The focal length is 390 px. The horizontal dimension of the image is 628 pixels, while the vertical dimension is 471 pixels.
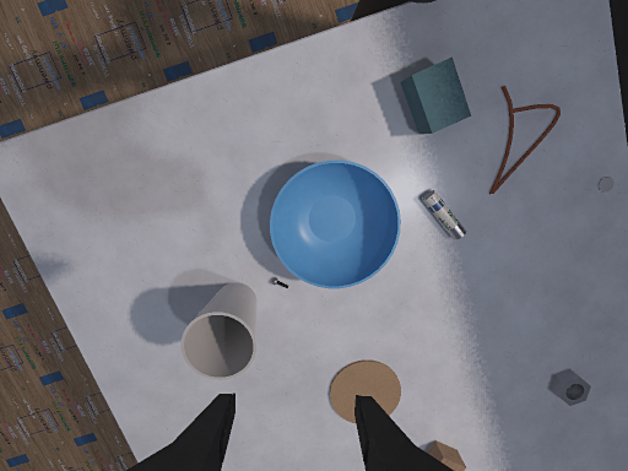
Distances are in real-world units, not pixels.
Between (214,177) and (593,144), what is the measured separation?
454 millimetres

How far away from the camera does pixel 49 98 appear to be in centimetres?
115.3

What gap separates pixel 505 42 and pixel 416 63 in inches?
4.04

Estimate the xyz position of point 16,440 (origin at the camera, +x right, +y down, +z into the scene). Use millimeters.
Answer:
(-1074, 742, 1410)

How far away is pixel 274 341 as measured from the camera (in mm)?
511

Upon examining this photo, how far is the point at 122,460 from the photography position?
1445mm

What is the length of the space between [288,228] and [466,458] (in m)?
0.427

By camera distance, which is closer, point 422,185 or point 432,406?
point 422,185

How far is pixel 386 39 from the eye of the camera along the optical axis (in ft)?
1.420

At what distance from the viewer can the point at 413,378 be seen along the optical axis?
0.531 m

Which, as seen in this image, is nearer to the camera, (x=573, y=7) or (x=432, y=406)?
(x=573, y=7)

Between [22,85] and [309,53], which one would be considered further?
[22,85]

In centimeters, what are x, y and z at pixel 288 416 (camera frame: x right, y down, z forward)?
(-3.5, 24.9, 53.7)

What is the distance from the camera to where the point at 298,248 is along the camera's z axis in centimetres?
46.7

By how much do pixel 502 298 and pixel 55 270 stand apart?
1.850 ft

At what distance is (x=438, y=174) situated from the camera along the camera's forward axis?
46.9 centimetres

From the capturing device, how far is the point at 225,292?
44.7 cm
